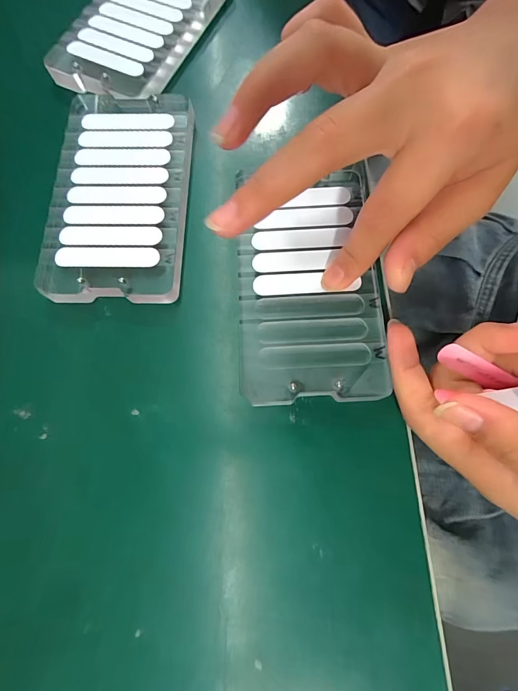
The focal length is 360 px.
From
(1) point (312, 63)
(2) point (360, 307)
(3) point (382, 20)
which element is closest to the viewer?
(1) point (312, 63)

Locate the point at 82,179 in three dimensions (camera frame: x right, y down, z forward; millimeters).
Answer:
(-94, -89, 193)

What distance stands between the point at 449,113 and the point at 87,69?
0.678 ft

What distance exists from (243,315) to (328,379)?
4.9cm

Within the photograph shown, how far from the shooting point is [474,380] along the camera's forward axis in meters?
0.152

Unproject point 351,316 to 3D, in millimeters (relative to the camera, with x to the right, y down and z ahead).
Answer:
(44, -13, 167)

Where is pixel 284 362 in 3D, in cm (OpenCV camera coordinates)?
(1.2, 0.8, 16.4)

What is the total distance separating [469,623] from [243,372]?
1.058 feet

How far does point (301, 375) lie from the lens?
0.162 metres

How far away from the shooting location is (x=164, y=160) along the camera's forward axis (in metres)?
0.193

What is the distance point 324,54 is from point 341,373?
12.0cm

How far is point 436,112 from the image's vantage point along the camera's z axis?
0.116 metres

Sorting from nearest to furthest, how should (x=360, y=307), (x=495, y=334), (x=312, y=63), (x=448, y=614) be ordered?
(x=312, y=63), (x=495, y=334), (x=360, y=307), (x=448, y=614)

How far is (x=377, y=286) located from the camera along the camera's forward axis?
169 mm

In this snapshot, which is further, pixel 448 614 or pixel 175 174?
pixel 448 614

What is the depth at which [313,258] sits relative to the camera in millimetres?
175

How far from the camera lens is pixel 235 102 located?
11.9cm

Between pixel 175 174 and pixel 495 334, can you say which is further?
pixel 175 174

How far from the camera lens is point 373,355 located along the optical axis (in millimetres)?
162

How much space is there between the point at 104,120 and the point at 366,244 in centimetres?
16.5

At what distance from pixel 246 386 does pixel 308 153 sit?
9.7 centimetres

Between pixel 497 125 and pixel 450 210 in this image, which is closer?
pixel 497 125

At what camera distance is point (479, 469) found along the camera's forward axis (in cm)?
13.2
